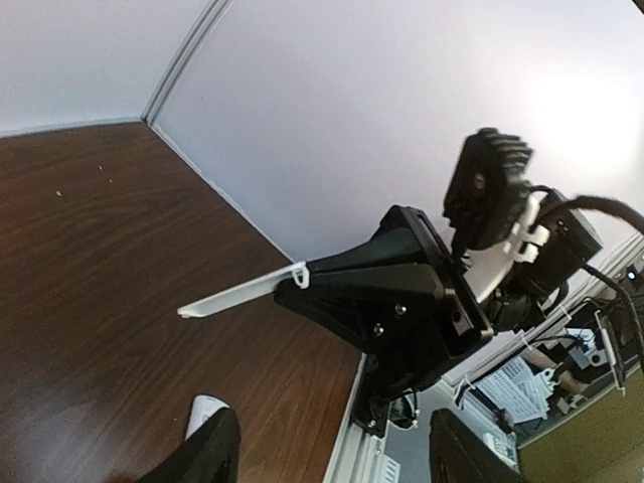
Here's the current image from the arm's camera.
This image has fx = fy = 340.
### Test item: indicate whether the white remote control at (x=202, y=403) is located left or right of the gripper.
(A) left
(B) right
(A) left

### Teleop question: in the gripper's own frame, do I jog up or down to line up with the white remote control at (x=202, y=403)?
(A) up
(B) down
(B) down

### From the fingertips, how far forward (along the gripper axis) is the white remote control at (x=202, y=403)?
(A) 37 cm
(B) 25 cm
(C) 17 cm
(C) 17 cm

